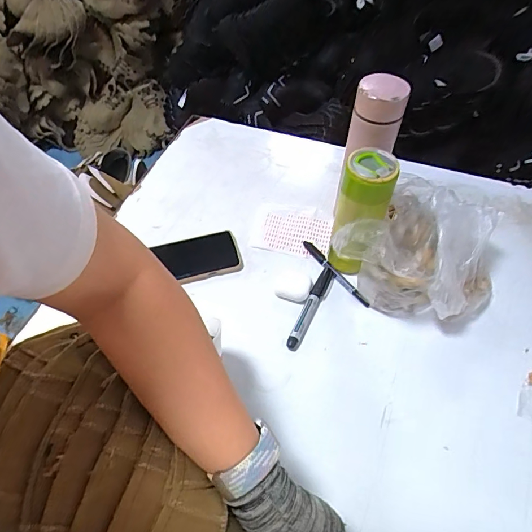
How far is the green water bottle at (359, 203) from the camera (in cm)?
54.5
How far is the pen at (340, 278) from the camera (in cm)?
60.2
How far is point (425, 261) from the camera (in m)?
0.490
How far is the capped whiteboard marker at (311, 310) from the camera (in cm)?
56.5
